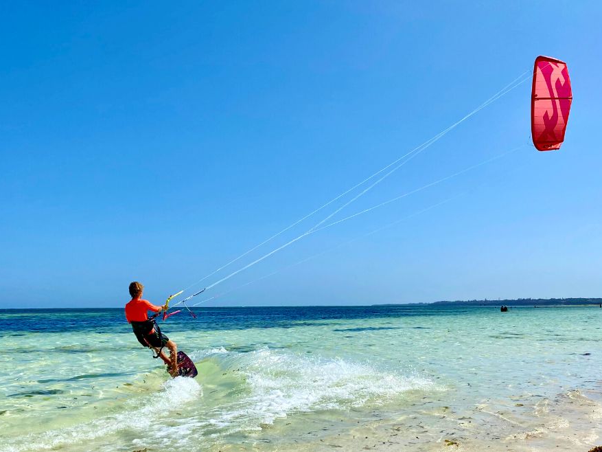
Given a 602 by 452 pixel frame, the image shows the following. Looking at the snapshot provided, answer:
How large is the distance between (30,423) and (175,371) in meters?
4.22

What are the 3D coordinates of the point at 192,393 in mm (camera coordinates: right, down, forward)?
(-2473, 3825, 10478)

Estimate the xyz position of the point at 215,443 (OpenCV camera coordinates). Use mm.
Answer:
(-1178, 3014, 6359)

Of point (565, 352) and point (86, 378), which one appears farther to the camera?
point (565, 352)

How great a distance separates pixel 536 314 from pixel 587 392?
63911mm

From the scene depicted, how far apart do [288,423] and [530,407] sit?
423cm

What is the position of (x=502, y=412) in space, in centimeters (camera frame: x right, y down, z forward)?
(333, 310, 764)

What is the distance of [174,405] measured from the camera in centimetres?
917

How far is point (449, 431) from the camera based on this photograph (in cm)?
659

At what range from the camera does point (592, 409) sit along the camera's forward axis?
770 centimetres

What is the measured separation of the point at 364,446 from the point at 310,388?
450 cm

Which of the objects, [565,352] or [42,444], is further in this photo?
[565,352]

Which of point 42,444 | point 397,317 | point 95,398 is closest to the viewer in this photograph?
point 42,444

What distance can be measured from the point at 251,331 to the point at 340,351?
49.9ft

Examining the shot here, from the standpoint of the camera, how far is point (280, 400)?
9141 mm

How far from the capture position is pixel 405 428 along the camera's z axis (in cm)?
680

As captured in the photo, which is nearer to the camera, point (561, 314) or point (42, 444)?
point (42, 444)

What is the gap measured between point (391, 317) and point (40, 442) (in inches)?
2439

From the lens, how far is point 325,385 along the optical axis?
10.8 meters

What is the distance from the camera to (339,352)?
17926 mm

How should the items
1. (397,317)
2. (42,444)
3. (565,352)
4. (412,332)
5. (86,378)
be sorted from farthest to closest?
(397,317) → (412,332) → (565,352) → (86,378) → (42,444)

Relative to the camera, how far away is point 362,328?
3599 cm

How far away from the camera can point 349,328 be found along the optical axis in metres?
35.8
